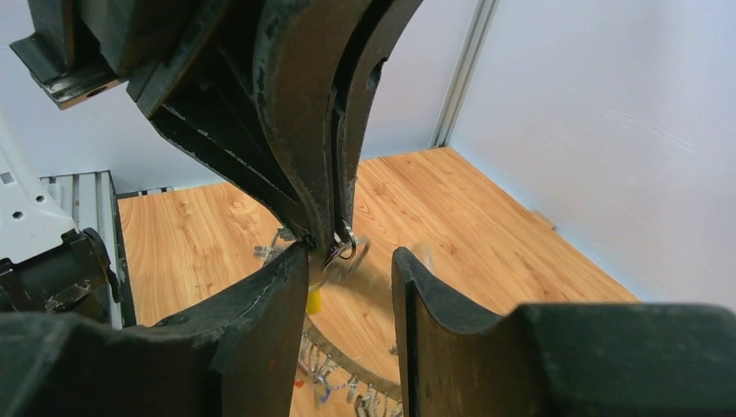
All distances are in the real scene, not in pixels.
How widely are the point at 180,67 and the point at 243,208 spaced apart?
0.564 m

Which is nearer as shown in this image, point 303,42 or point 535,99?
point 303,42

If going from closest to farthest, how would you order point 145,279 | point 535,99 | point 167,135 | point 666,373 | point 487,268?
point 666,373 → point 167,135 → point 145,279 → point 487,268 → point 535,99

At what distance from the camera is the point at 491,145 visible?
0.840m

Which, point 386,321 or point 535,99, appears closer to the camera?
point 386,321

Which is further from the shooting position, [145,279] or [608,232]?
[608,232]

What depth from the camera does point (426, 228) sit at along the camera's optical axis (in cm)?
66.2

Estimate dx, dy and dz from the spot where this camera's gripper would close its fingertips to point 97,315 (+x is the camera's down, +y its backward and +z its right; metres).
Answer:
(0.098, -0.243, -0.278)

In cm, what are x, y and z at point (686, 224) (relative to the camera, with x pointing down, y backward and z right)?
(2.7, -55.6, 48.7)

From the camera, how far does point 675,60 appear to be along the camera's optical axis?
1.746 ft

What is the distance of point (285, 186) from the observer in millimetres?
120

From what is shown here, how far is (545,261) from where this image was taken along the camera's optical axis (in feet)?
2.133

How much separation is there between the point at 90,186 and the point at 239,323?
0.660m

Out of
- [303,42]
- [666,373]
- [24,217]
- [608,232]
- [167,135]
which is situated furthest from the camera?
[608,232]

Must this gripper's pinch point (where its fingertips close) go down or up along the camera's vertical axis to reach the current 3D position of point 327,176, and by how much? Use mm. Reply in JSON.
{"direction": "up", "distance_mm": 27}

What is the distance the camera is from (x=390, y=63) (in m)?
0.756

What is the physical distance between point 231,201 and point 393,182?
1.031ft

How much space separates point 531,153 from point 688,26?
302mm

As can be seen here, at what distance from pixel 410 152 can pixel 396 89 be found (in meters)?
0.186

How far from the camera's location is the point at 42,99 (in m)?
0.518

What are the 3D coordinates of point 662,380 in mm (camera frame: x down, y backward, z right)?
(14, -30, 24)

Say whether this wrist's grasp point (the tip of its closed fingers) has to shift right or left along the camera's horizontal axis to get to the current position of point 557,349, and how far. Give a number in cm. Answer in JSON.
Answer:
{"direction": "right", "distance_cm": 2.3}

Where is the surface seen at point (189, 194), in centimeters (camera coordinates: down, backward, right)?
(-2.0, -61.9, -29.1)

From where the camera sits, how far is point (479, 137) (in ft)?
2.838

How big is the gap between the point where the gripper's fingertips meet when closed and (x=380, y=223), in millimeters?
502

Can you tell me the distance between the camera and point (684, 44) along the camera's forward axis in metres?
0.522

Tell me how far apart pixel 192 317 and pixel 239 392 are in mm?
19
